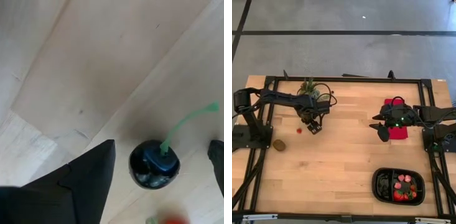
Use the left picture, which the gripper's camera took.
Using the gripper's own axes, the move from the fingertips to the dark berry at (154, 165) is 4 millimeters left, 4 millimeters down and 10 millimeters back.
